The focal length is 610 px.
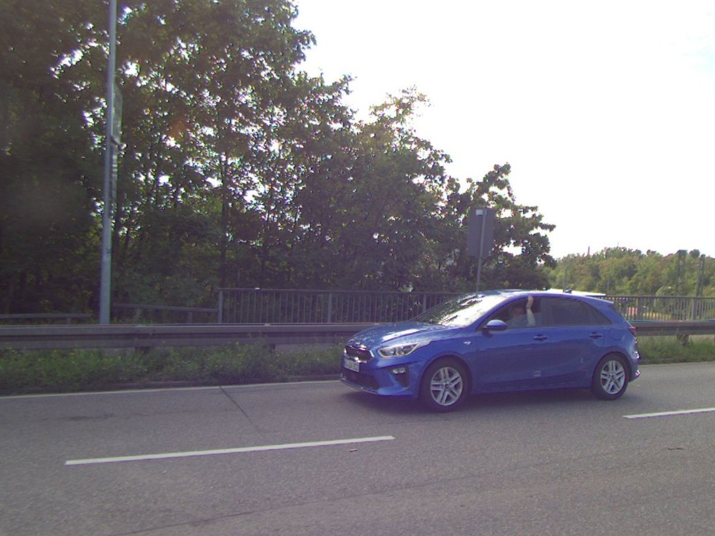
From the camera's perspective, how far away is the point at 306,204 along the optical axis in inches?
588

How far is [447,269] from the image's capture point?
1988 cm

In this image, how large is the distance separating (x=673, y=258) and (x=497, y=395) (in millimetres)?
30258

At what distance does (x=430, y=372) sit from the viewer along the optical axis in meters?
7.22

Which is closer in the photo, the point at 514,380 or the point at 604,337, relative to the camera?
the point at 514,380

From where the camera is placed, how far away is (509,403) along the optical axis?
7623 millimetres

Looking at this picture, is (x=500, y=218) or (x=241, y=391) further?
(x=500, y=218)

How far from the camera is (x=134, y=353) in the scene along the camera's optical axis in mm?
9129

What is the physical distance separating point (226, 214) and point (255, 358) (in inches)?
294

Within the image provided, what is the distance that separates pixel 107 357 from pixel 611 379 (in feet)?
23.2

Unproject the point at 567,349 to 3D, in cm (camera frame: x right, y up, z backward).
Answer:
(277, -103, -801)

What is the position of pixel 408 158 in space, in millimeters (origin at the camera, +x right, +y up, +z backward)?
(1125, 2262, -13351)

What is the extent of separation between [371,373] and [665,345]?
8334mm

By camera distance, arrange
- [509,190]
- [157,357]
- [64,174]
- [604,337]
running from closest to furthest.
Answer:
[604,337] < [157,357] < [64,174] < [509,190]

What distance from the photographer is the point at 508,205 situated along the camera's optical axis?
17777mm

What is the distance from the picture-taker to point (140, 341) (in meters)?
9.22

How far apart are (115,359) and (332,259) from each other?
6.99m

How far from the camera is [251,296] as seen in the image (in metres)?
13.9

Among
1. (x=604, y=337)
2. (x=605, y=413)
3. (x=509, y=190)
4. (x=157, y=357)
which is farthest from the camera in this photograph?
(x=509, y=190)

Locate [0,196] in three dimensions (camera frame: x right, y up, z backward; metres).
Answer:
(-7.38, 1.41, -13.00)

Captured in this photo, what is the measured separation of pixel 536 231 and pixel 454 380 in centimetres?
1280

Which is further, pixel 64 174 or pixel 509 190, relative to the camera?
pixel 509 190

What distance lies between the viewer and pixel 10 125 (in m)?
14.5
